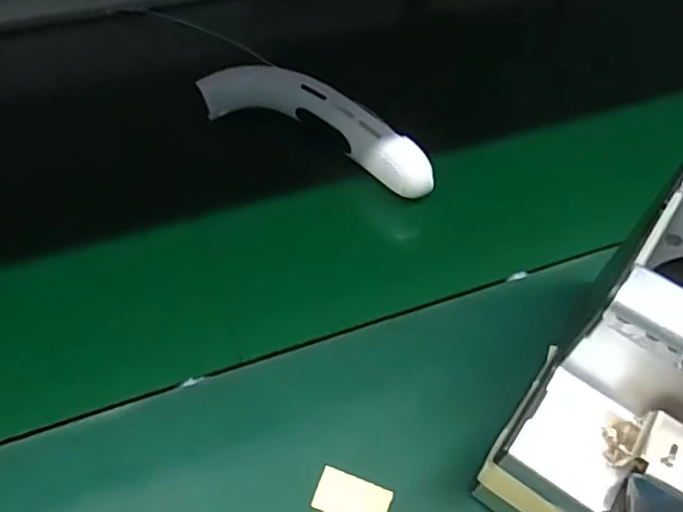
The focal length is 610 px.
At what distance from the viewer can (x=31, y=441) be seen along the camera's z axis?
34.9 centimetres

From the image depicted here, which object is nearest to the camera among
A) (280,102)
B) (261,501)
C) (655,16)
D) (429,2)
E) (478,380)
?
(261,501)

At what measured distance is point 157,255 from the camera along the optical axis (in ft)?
1.688

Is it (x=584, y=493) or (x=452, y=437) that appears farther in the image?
(x=452, y=437)

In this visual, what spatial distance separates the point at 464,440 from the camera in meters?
0.359

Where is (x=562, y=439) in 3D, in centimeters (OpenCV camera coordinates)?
(11.1, 9.2, 30.5)

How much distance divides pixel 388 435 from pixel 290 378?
0.069 m

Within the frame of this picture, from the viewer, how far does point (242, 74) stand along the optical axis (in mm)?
478

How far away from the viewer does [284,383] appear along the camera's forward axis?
0.374 meters

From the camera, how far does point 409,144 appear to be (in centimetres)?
45.1

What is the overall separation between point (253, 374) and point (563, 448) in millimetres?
185

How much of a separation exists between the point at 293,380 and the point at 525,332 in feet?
0.501

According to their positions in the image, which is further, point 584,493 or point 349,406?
point 349,406

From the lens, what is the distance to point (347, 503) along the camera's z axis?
0.335 meters

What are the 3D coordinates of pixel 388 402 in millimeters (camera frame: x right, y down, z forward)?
(28, 89, 370)

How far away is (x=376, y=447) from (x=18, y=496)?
200 mm

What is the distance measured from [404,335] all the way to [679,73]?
794 mm

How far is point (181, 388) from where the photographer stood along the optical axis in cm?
37.6

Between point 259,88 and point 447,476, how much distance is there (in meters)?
0.319

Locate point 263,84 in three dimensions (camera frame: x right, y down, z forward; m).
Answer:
(-0.062, -0.136, 0.482)

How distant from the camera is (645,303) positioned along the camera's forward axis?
255mm

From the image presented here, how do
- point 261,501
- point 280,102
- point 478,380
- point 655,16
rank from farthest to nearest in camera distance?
point 655,16 → point 280,102 → point 478,380 → point 261,501
